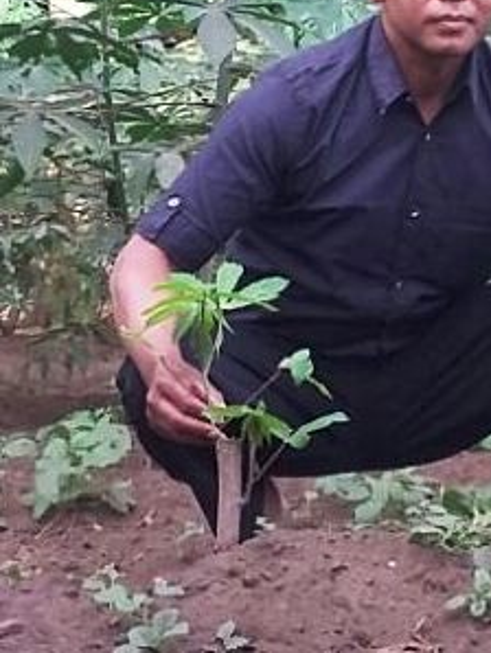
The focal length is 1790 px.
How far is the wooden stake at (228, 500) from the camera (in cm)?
226.8
